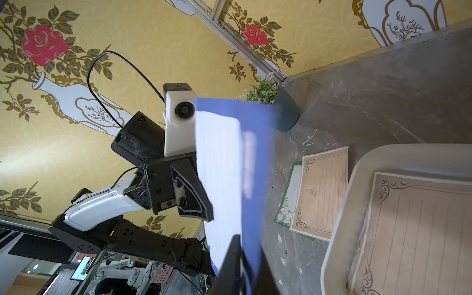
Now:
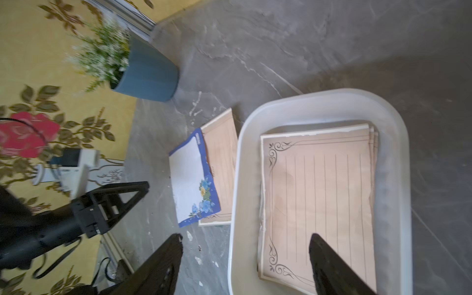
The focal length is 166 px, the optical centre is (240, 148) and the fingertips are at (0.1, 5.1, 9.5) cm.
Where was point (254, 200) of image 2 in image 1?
[355, 224]
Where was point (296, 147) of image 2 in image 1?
[413, 189]
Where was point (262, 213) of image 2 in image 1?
[363, 237]
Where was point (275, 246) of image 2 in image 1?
[371, 271]
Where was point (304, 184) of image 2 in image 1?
[418, 224]
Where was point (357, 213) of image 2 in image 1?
out of view
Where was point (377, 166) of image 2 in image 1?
out of view
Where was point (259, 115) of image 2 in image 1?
[378, 153]
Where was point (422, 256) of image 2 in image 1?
out of view
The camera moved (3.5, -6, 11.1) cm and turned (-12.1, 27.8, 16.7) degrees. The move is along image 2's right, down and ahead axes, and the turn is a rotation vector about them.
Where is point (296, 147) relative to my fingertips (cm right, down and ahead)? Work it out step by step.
In image 1: (413, 189)
Lens distortion: small, but non-square pixels can throw off triangulation
Depth by eye ≈ 22.3 cm
Right of the camera = (x - centre x) × depth / focal length = (296 - 240) × 22.3 / 166 = 7.5 cm
Down from the camera = (y - centre y) × depth / focal length = (147 - 148) × 22.3 / 166 = -0.1 cm
From the fingertips = (right, down, depth) - fingertips = (7.5, -0.1, 22.3) - (0.1, 5.1, 9.5) = (7.4, -5.2, 12.8) cm
Would closing now pinch that exact spot? no
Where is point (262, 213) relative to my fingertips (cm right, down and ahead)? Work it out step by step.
In image 1: (363, 237)
Lens distortion: small
Corrected for the turn = (363, 237) rotated by (12.1, -27.8, -16.7) degrees = (273, 165)
Disparity in y = 165 - 213 = -48 px
Pixels from centre = 165 - 148 = 17 px
Depth = (focal length × move down - pixels from centre × move ahead) / disparity = (166 × (-6) - 17 × 11.1) / (-48) = (-996 - 188.7) / (-48) = -1184.7 / (-48) = 24.7 cm
Right of the camera ≈ 3.2 cm
Down from the camera ≈ 9.0 cm
From the fingertips = (right, down, depth) - fingertips = (3.2, 9.0, 24.7) - (0.1, 5.1, 9.5) = (3.1, 3.9, 15.2) cm
Would closing now pinch that exact spot? no
